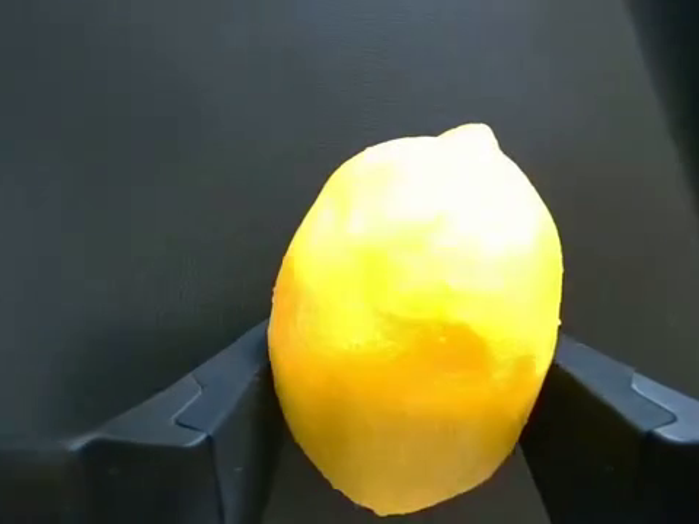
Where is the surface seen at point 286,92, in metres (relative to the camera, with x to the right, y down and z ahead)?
(-0.017, -0.045, 0.126)

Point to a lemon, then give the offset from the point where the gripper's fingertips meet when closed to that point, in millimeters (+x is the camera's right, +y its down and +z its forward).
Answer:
(417,315), offset (-4, -11, -40)

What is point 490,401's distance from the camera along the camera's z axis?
71 millimetres

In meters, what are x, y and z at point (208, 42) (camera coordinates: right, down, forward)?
(-0.037, -0.058, 0.126)

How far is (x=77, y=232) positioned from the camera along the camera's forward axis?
0.393 ft

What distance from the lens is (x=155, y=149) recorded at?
0.12 meters

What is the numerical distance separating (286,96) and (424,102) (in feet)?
0.12

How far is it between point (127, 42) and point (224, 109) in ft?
0.10

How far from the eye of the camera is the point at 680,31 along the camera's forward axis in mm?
131

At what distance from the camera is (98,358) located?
117 mm

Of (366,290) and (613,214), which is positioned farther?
(613,214)

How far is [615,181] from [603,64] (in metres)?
0.03

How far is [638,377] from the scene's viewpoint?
0.07 meters

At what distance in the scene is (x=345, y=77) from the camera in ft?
0.42

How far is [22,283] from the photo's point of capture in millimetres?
118

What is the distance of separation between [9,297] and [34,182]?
2.9 cm

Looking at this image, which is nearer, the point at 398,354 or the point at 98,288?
the point at 398,354
